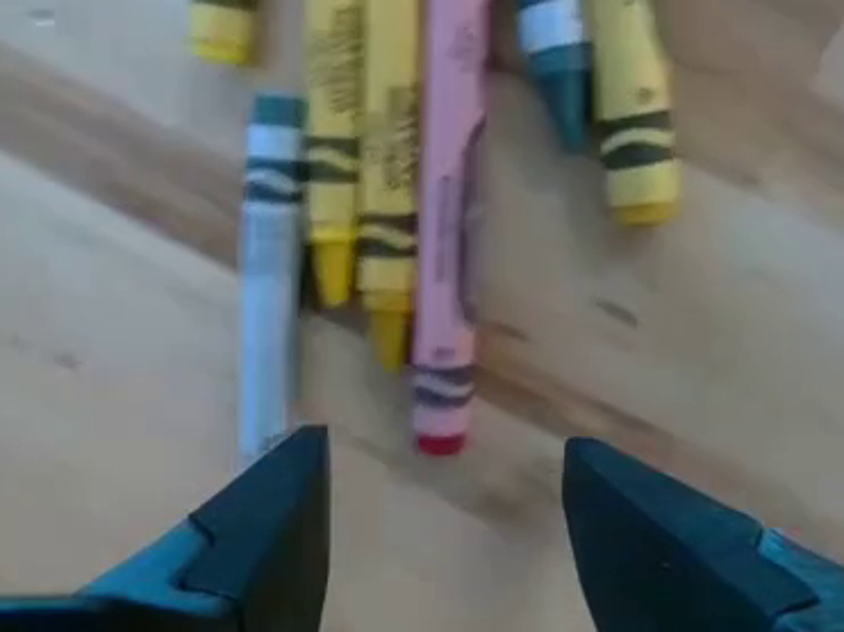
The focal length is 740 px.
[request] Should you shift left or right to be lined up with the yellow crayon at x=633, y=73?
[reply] It's right for the yellow crayon at x=633, y=73.
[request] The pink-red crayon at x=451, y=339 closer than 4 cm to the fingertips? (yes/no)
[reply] yes
